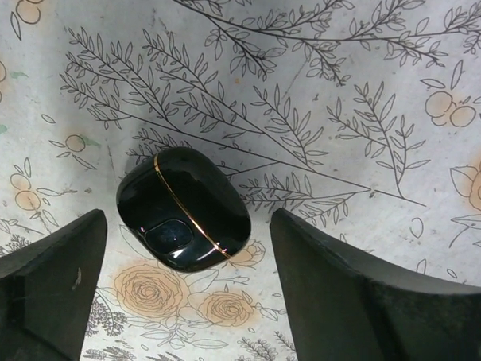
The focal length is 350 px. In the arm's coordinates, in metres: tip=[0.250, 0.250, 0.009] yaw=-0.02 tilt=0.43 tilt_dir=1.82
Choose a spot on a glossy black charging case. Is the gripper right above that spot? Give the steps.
Glossy black charging case: at (183, 211)
Going straight down, the gripper lands at: (188, 216)
Error right in the image ≈ 0.001 m
Error up in the image ≈ 0.014 m
Image right, in the arm's axes = (cos(yaw), sin(yaw)) = (cos(-0.02), sin(-0.02)) = (1.000, -0.020)
Image up, in the arm's axes = (-sin(yaw), cos(yaw)) = (0.020, 1.000)
Move = error right * image right + error up * image up = 0.001 * (1.000, -0.020) + 0.014 * (0.020, 1.000) = (0.001, 0.014) m
Target = tip + move = (0.250, 0.250) + (0.001, 0.014) = (0.251, 0.264) m
Distance to move = sqrt(0.001^2 + 0.014^2) = 0.014 m
Lined up (within 0.02 m)? 0.014 < 0.02, so yes
